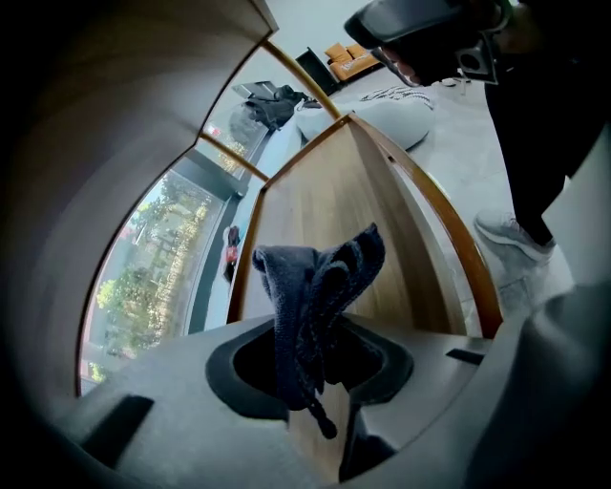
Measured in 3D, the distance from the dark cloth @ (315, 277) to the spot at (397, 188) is 13.9 centimetres.
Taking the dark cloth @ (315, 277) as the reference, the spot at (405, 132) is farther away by 42.9 centimetres.
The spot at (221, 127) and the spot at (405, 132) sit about 109.4 centimetres from each other.
